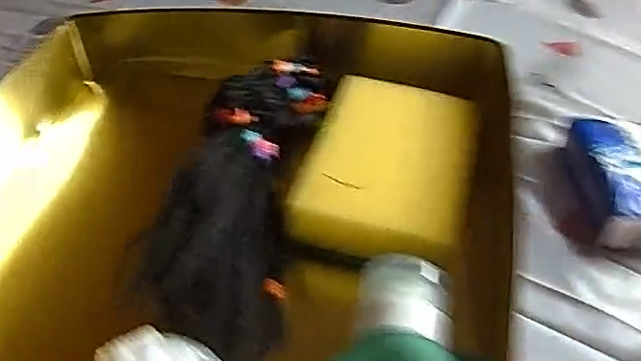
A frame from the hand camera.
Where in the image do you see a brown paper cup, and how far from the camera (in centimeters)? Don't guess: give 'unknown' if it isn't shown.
unknown

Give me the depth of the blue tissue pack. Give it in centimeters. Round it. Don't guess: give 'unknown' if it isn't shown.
about 26 cm

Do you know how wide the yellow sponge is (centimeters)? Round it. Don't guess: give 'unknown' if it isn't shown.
about 7 cm

